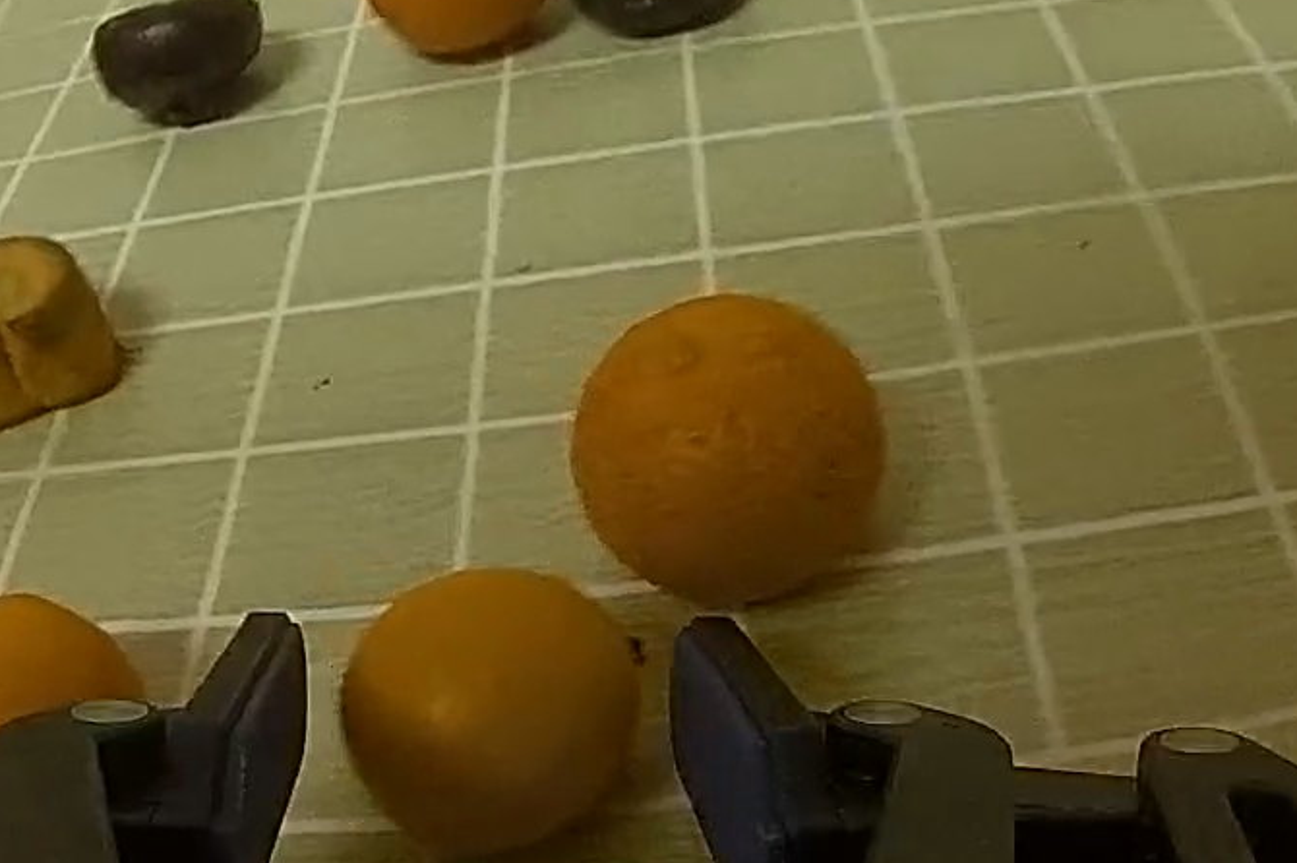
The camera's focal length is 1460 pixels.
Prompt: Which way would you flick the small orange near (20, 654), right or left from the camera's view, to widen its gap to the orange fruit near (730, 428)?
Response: left

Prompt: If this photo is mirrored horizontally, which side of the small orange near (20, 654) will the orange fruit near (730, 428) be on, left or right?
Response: left

